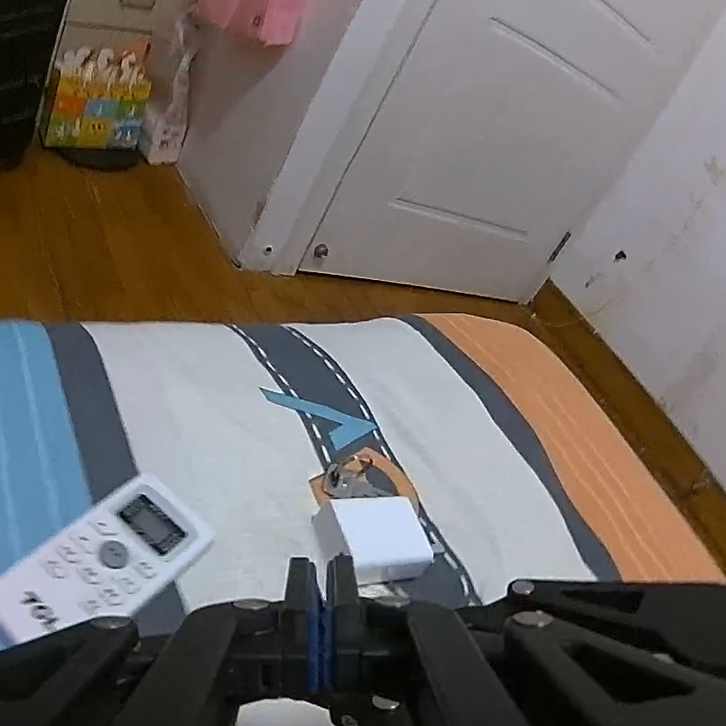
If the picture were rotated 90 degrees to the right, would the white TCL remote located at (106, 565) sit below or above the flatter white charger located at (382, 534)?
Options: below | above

above

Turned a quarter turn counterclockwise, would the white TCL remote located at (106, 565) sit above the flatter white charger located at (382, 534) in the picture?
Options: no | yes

no

